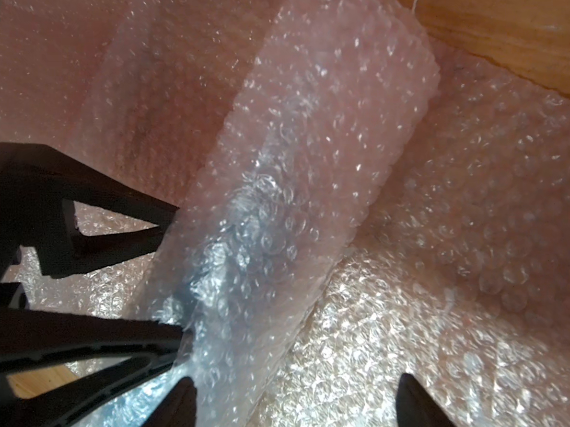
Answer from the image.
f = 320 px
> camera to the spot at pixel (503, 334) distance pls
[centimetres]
13.8 cm
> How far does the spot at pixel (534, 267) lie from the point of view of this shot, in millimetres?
133 mm
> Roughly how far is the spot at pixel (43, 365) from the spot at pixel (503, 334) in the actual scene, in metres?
0.176 m
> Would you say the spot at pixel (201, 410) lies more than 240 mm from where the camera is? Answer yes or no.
No
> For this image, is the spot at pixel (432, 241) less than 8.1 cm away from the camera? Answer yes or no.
No
